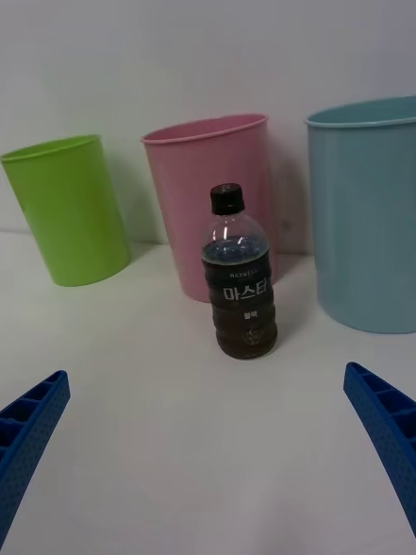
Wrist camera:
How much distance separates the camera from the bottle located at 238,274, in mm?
That's 349mm.
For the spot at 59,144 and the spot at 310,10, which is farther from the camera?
The spot at 59,144.
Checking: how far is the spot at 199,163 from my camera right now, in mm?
I'd say 415mm.
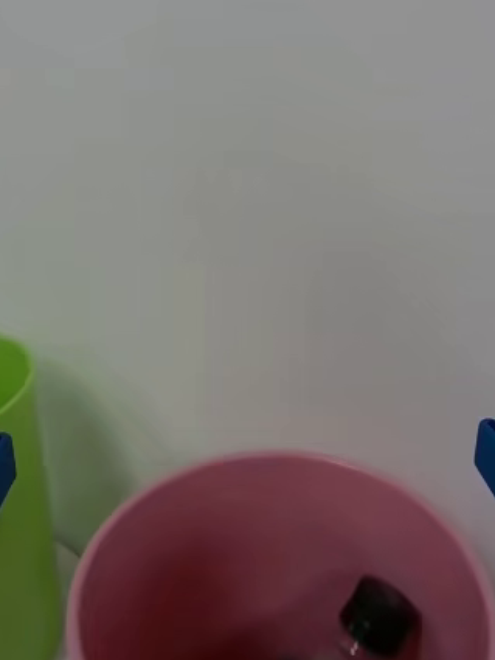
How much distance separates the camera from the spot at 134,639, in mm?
That's 303mm.
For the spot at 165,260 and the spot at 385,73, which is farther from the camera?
The spot at 165,260.
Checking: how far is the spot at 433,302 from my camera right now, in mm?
I'd say 270mm.
